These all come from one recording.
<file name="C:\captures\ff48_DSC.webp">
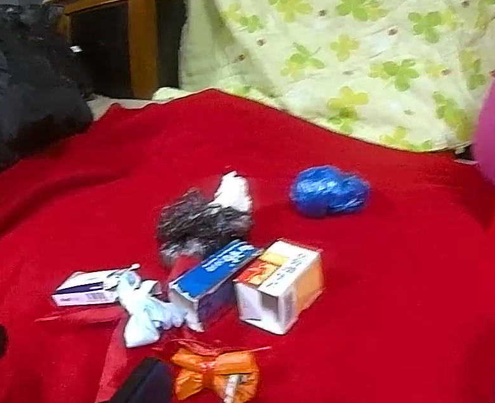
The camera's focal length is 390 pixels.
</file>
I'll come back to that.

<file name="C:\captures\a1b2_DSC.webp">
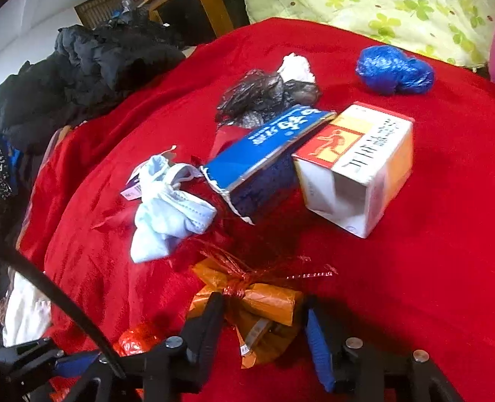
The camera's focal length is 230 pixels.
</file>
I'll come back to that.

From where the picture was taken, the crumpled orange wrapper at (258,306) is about 0.103 m away.
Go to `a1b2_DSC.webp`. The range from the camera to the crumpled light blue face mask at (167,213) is 0.129 m.
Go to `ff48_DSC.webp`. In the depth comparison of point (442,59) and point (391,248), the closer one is point (391,248).
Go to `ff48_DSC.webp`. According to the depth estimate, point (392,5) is 0.917 m from the camera.
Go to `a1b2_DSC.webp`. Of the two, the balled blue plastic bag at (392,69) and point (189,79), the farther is point (189,79).
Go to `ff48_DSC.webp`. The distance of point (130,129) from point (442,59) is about 0.776 m.
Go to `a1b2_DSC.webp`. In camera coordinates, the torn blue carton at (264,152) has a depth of 0.132 m.
